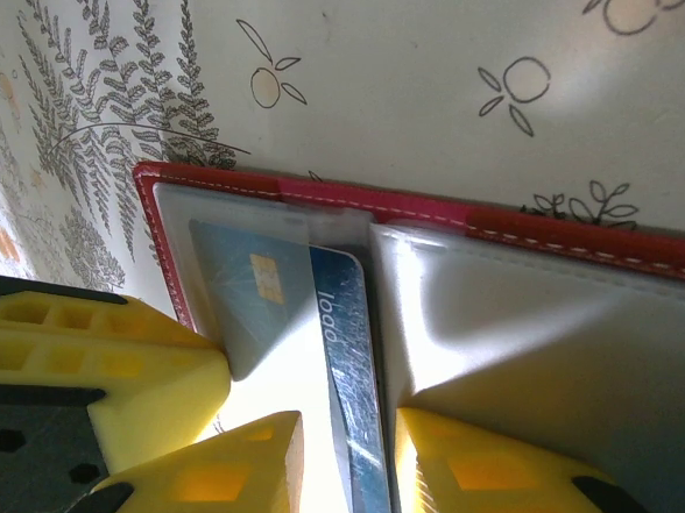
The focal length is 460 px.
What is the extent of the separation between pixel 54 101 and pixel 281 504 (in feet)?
0.571

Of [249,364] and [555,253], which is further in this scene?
[249,364]

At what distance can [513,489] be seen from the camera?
0.061 metres

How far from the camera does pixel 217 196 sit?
0.106 m

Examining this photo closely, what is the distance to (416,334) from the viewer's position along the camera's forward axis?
0.266 ft

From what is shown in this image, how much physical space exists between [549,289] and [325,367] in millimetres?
54

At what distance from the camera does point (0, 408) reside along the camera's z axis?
88mm

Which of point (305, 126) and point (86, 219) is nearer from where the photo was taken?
point (305, 126)

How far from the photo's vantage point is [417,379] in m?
0.085

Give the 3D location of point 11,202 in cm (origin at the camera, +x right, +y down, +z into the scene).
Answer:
(-21.2, -3.4, 28.9)

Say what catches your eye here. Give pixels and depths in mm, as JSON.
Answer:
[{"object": "blue card", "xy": [347, 363], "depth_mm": 94}]

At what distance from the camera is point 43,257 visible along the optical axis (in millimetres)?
283

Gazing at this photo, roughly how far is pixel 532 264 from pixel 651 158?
19 mm

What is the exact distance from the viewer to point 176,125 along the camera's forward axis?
0.118m

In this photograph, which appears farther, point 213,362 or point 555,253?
point 213,362

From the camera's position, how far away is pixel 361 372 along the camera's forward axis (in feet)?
0.303

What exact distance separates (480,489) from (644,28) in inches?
2.38

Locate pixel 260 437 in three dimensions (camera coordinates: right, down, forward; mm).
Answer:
(-14, 31, 77)
